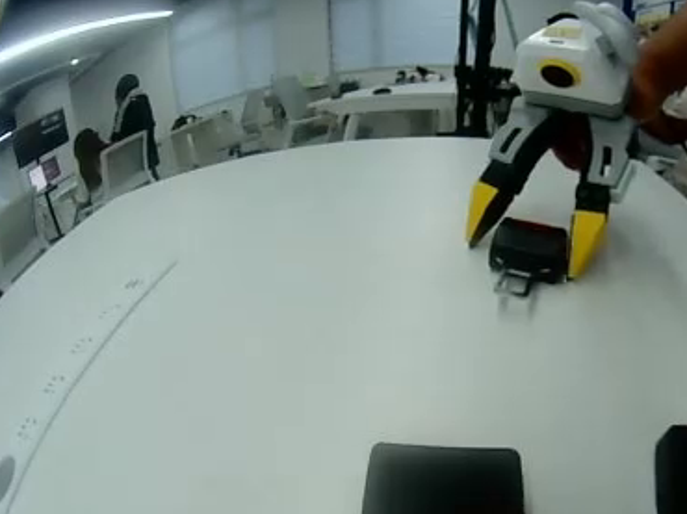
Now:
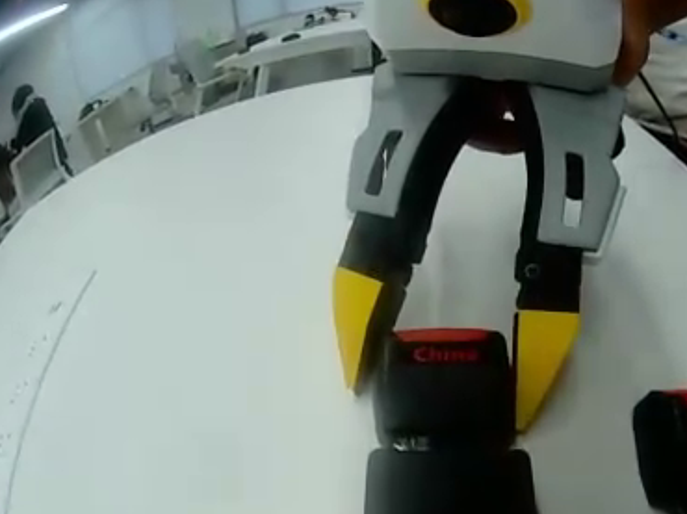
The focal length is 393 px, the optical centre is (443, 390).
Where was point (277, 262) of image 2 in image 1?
[351, 282]
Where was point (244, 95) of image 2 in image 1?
[333, 139]
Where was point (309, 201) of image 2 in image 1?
[386, 237]
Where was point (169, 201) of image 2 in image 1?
[257, 216]
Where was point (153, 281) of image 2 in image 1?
[234, 278]
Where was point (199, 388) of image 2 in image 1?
[262, 370]
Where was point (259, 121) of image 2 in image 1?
[347, 162]
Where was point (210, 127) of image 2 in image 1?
[300, 160]
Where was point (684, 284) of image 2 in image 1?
out of view
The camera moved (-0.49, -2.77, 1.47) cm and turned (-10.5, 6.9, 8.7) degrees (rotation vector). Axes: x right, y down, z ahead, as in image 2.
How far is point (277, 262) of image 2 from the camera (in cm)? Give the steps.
Match in image 1: (351, 282)
Lens distortion: too large to triangulate
Estimated depth ≈ 21.3 cm
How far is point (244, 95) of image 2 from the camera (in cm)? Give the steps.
Match in image 1: (333, 139)
Lens distortion: too large to triangulate
Estimated depth ≈ 144.7 cm
